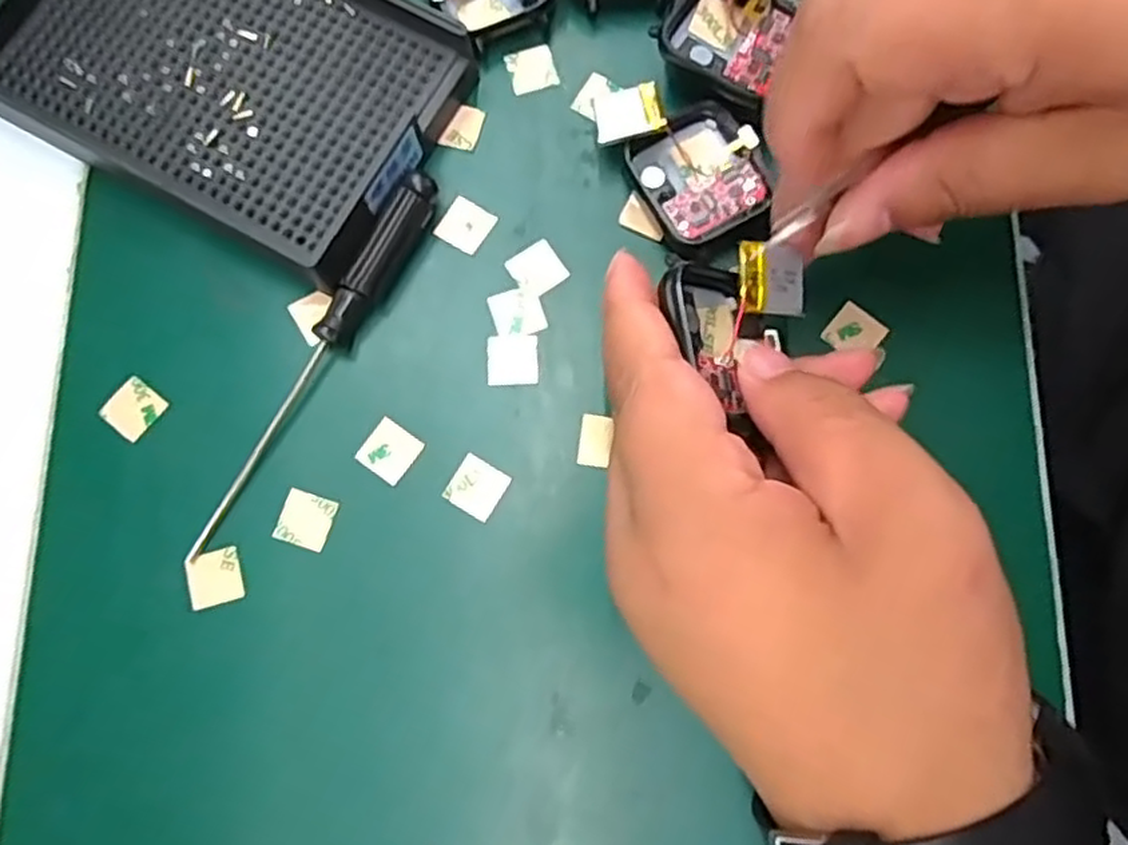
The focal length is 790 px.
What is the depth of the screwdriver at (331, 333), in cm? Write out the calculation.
Edge pixels: (424, 172), (190, 563)
True span parallel to the image plane ≈ 13.6 cm
Span in the image = √((424 − 190)² + (563 − 172)²) = 456 px
Depth = focal length × true span ÷ span in the image = 790 × 13.6 ÷ 456 = 23.6 cm
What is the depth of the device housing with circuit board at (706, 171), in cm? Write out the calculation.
Edge pixels: (674, 117), (738, 234)
True span parallel to the image plane ≈ 4.2 cm
Span in the image = √((738 − 674)² + (234 − 117)²) = 133 px
Depth = focal length × true span ÷ span in the image = 790 × 4.2 ÷ 133 = 24.9 cm
